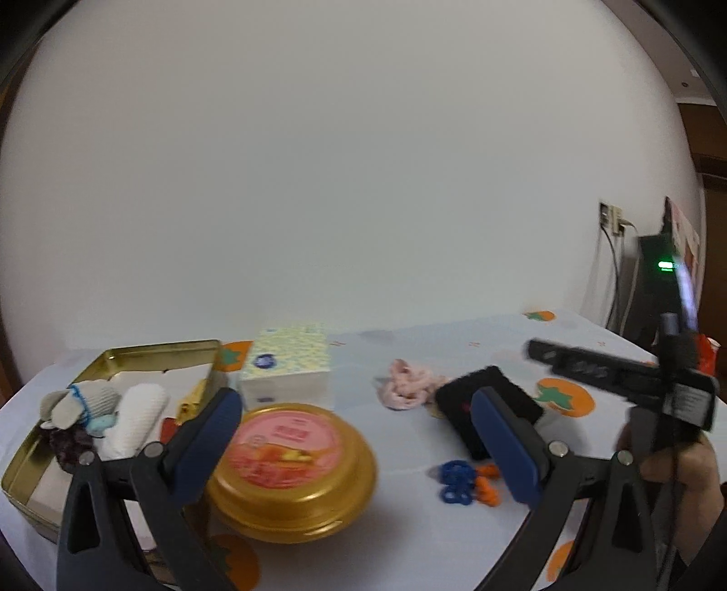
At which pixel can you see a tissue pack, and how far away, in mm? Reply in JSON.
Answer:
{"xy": [289, 364], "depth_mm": 263}

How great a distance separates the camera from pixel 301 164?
369 mm

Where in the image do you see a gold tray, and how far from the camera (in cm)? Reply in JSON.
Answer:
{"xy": [159, 353], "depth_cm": 30.2}

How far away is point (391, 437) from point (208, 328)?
347 mm

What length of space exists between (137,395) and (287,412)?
17.5 centimetres

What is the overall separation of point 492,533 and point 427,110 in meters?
0.54

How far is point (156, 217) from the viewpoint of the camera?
1.125ft

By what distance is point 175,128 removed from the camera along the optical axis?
29.8 cm

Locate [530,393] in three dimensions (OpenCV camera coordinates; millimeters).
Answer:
(209, 98, 278)

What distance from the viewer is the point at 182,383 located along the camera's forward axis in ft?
0.95

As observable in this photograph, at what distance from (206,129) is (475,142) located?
454 millimetres

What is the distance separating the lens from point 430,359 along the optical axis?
379mm

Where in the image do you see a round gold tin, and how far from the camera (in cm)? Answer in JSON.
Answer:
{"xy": [291, 468], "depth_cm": 13.9}

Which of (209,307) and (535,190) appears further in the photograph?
(535,190)

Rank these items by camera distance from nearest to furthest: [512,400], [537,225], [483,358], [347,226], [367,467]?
[367,467], [512,400], [483,358], [347,226], [537,225]

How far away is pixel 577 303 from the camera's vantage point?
0.59 metres

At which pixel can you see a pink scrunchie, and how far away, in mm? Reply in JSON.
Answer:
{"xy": [407, 384], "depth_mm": 276}

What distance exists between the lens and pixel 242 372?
252 millimetres

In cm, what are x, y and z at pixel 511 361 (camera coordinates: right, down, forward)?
(22.5, 7.2, 35.7)

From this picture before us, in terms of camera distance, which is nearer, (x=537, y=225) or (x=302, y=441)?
(x=302, y=441)

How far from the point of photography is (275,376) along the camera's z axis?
9.75 inches
